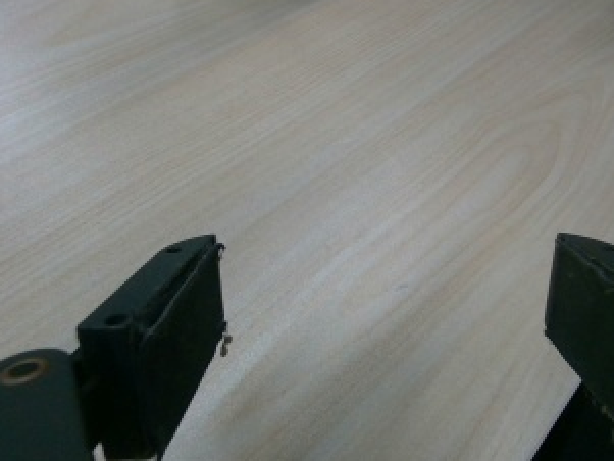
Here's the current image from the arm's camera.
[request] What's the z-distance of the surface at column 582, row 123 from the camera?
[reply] About 18.5 centimetres.
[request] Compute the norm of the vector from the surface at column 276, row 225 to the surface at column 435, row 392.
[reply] About 7.2 centimetres.
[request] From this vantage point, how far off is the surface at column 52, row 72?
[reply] About 19.1 centimetres.
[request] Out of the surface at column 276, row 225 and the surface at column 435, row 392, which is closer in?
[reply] The surface at column 435, row 392.
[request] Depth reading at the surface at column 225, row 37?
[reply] About 20.8 centimetres.
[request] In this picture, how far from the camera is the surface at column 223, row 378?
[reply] About 12.4 centimetres.
